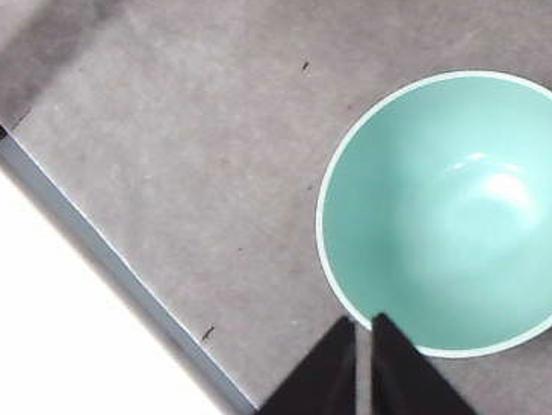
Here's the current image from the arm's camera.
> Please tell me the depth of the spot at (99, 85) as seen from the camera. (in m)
0.460
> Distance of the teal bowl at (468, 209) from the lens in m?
0.308
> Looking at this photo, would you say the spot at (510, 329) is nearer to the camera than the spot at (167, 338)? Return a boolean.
True
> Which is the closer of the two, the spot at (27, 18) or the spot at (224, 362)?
spot at (224, 362)
